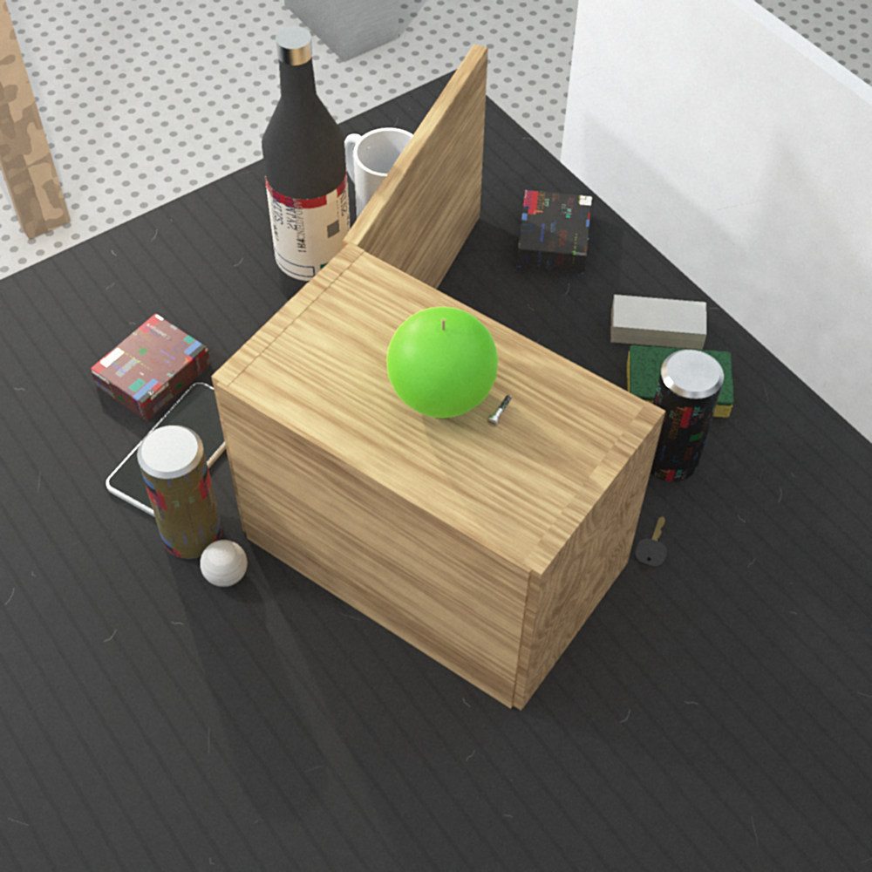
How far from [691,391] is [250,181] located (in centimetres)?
58.4

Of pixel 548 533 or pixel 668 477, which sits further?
pixel 668 477

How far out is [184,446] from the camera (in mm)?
1082

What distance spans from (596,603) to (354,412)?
297 millimetres

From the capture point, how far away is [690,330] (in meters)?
1.30

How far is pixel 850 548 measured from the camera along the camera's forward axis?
3.900 feet

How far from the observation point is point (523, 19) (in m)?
3.08

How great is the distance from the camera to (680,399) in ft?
3.70

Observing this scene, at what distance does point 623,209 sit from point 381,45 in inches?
56.09

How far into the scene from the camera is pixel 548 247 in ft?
4.47

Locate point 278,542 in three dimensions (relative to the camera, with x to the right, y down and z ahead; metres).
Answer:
(-0.136, 0.092, 1.151)

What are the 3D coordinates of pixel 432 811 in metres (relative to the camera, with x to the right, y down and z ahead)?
(-0.003, 0.294, 1.044)

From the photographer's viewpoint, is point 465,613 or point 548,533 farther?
point 465,613

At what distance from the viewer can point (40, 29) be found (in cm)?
304.1

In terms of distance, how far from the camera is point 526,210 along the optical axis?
4.566ft

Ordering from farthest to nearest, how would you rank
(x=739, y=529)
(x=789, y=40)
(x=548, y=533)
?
(x=789, y=40), (x=739, y=529), (x=548, y=533)

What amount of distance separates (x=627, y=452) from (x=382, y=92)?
2111mm
